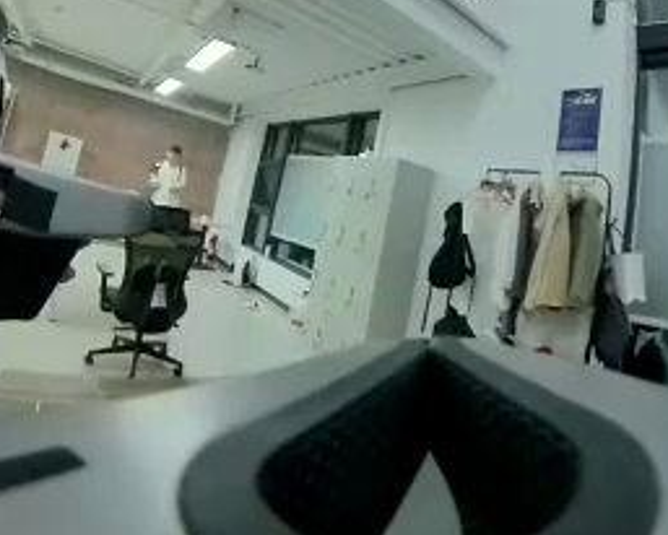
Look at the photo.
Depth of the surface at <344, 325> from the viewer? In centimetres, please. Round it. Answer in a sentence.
The surface at <344, 325> has a depth from the camera of 337 cm.
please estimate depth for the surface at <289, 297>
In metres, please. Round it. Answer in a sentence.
Measured from the camera, the surface at <289, 297> is 5.25 m away.
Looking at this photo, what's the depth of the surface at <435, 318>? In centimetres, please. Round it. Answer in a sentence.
In camera coordinates, the surface at <435, 318> has a depth of 309 cm.
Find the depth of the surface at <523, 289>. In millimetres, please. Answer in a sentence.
The depth of the surface at <523, 289> is 2172 mm.
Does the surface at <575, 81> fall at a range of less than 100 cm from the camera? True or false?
false
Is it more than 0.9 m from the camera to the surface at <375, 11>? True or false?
true
